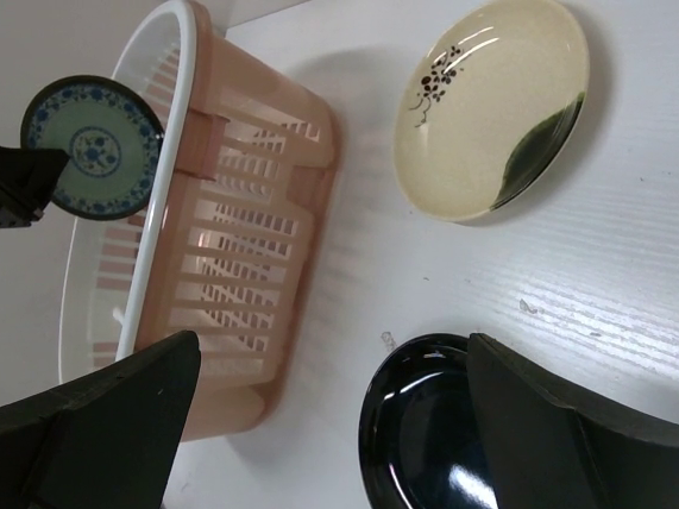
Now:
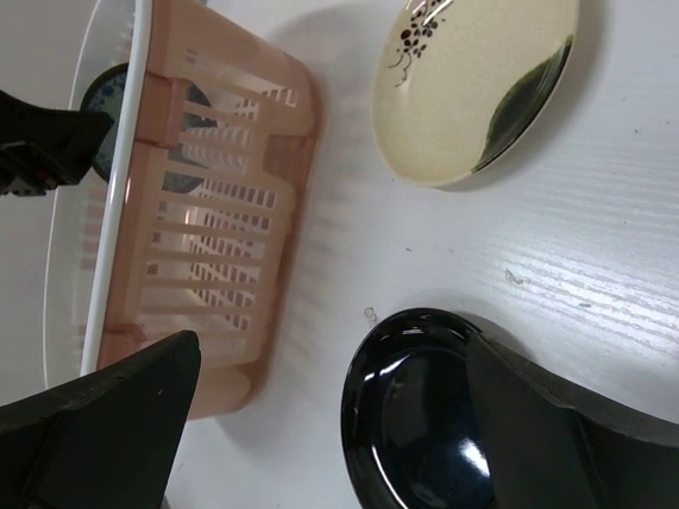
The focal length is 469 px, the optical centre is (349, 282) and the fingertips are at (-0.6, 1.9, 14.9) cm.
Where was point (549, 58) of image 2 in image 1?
[562, 111]
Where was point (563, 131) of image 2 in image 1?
[574, 176]
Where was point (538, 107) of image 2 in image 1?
[553, 154]
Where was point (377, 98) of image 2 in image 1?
[398, 137]
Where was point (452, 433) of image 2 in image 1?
[468, 453]
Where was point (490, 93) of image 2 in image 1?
[505, 138]
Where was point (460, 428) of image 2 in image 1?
[475, 448]
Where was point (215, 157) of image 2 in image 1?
[236, 185]
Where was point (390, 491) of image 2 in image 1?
out of view
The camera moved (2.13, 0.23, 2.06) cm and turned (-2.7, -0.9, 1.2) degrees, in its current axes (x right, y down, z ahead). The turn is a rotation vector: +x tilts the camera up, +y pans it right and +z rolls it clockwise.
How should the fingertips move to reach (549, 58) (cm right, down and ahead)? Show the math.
Match in image 1: (562, 111)
Lens distortion: small
Corrected for the turn = (562, 111) rotated by (2.7, 0.9, -1.2) degrees = (571, 79)
Shift in x = 571 - 549 = 22 px
Pixels from centre = 571 - 349 = 222 px
Depth = (focal length * move right - pixels from centre * move ahead) / shift = (469 * 2.13 - 222 * 2.06) / 22 = (998.97 - 457.32) / 22 = 541.65 / 22 = 24.6 cm
Right of the camera ≈ 10.7 cm
Down from the camera ≈ -11.9 cm
From the fingertips = (right, down, depth) - fingertips = (10.7, -11.9, 24.6) - (-0.6, 1.9, 14.9) = (11.3, -13.8, 9.7) cm
If I closed now, would that point be between the fingertips? no
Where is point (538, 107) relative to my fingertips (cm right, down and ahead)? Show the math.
Match in image 1: (553, 154)
Lens distortion: small
Corrected for the turn = (553, 154) rotated by (2.7, 0.9, -1.2) degrees = (562, 124)
Shift in x = 562 - 538 = 24 px
Pixels from centre = 562 - 349 = 213 px
Depth = (focal length * move right - pixels from centre * move ahead) / shift = (469 * 2.13 - 213 * 2.06) / 24 = (998.97 - 438.78) / 24 = 560.19 / 24 = 23.3 cm
Right of the camera ≈ 9.5 cm
Down from the camera ≈ -8.8 cm
From the fingertips = (right, down, depth) - fingertips = (9.5, -8.8, 23.3) - (-0.6, 1.9, 14.9) = (10.1, -10.7, 8.4) cm
If I closed now, would that point be between the fingertips? no
